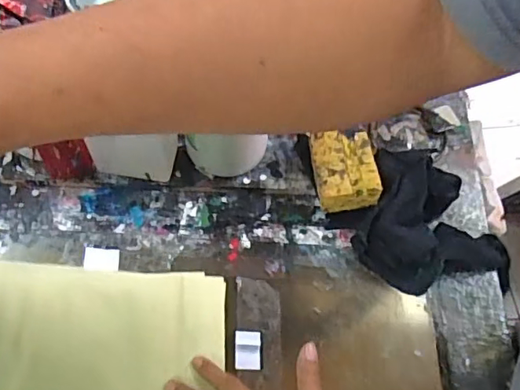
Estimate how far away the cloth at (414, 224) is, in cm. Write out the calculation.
Endpoints: (352, 246), (505, 247)
Real size ≈ 17.7 cm
Size in pixels = √((505 - 352)² + (247 - 246)²) = 153 px
Focal length ≈ 520 px
Depth = focal length · real size / size in pixels = 520 · 17.7 / 153 = 60.2 cm
